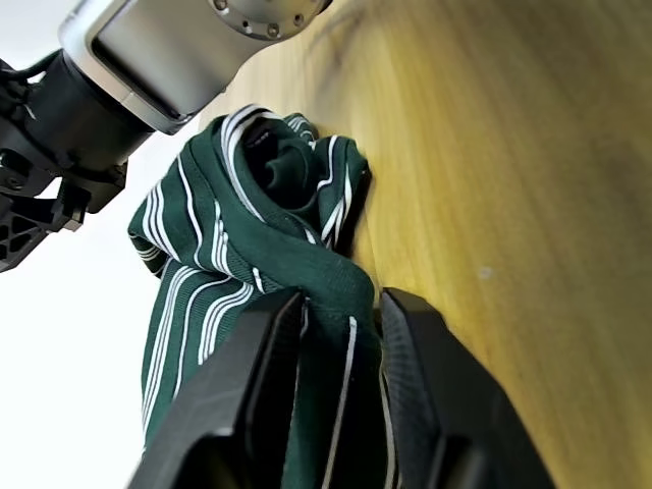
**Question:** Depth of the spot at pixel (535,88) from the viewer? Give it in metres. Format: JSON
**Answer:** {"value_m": 0.084}

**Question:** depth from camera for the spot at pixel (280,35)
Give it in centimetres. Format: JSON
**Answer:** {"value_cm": 16.7}

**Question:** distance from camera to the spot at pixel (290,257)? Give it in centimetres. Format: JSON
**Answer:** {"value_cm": 11.6}

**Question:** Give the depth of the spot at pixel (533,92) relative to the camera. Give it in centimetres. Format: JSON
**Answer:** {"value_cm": 8.4}

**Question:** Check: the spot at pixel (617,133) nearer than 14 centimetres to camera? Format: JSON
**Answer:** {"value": true}

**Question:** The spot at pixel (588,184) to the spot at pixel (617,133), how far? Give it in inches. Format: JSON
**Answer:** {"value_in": 0.5}

